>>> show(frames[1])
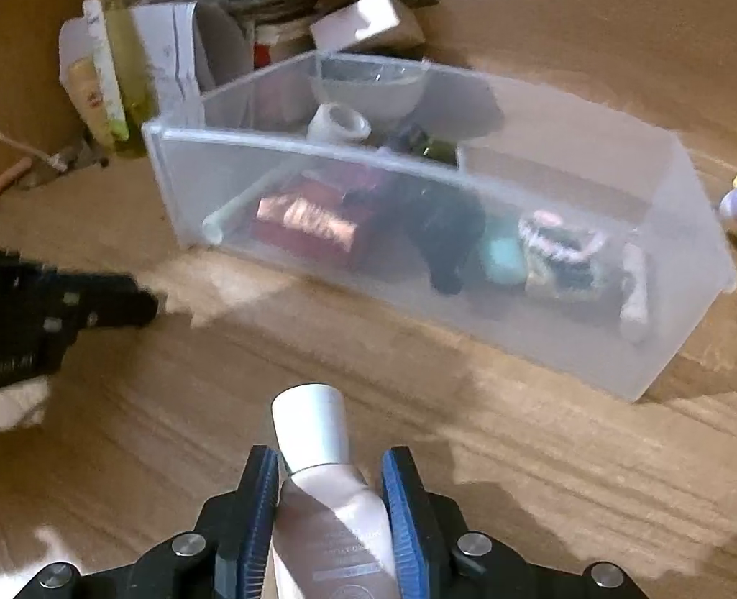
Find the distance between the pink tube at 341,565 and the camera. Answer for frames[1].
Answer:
about 0.089 m
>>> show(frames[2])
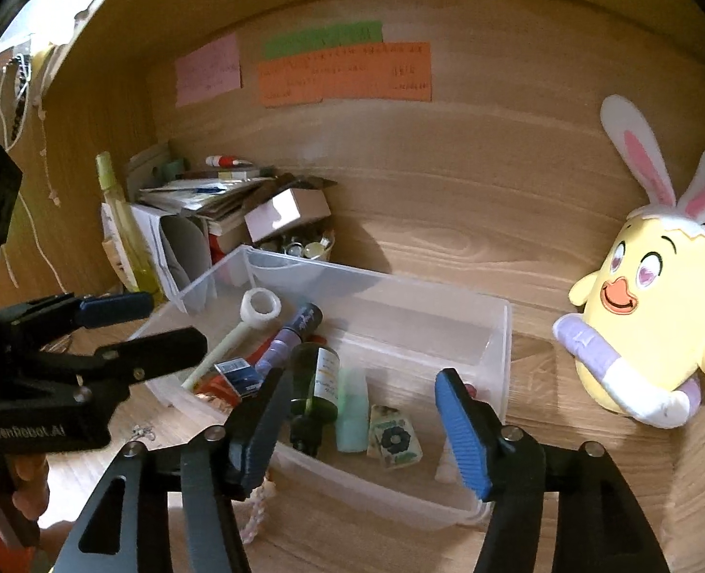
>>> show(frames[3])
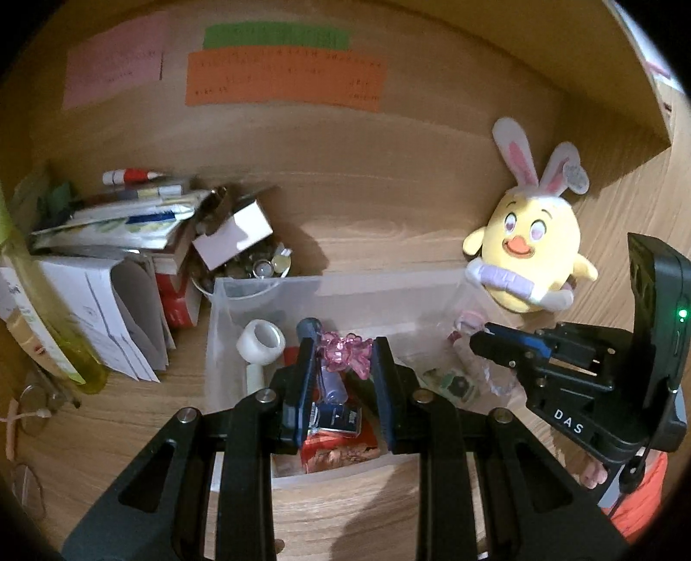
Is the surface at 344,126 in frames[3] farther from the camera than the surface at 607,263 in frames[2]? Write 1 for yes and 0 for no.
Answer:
1
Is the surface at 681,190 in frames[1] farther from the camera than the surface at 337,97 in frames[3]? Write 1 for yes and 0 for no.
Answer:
0
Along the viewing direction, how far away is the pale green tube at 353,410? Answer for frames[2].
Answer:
about 0.201 m
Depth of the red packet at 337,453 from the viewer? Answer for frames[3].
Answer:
about 0.154 m
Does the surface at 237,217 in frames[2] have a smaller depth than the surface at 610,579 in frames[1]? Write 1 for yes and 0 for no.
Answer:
0
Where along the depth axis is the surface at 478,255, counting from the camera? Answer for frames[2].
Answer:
about 0.310 m
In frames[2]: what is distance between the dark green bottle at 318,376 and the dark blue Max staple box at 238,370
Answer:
about 0.070 m
